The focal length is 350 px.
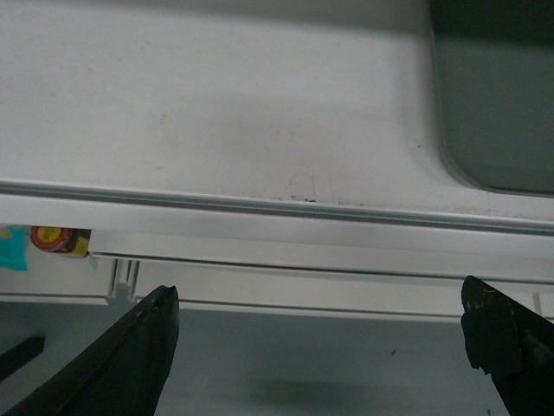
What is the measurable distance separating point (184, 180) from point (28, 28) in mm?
152

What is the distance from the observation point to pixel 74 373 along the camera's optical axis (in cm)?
6.7

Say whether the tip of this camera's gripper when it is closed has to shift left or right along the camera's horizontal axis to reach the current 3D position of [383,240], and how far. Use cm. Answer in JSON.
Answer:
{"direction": "right", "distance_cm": 4.9}

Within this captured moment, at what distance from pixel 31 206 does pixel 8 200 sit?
13 mm

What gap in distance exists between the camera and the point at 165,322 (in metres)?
0.092

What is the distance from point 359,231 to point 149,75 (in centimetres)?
16.5

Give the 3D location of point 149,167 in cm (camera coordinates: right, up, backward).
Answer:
(-8.1, 2.8, -20.5)

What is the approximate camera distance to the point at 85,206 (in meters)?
0.198

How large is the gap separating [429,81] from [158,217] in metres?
0.193

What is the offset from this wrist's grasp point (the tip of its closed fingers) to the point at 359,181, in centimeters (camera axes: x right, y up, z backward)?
(3.6, 4.3, -10.9)

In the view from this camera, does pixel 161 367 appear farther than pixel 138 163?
No

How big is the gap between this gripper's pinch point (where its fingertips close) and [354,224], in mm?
108

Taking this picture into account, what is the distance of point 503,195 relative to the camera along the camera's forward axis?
0.694ft

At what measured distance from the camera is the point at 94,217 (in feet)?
0.653

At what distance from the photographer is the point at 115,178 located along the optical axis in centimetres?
20.2

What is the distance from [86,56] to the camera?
0.224 meters

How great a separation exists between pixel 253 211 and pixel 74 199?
102mm

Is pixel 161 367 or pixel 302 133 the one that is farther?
pixel 302 133

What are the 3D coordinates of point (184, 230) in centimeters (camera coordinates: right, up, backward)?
(-5.9, -0.9, -20.2)

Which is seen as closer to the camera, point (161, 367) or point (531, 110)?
point (161, 367)

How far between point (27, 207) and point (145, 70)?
109 mm

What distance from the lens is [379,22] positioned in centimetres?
24.5

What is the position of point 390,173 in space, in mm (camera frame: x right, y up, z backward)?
(64, 25, -211)

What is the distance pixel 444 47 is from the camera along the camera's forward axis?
0.782ft

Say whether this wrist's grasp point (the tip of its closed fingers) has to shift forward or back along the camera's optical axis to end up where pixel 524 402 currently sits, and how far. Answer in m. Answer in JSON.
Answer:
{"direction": "back", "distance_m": 0.023}
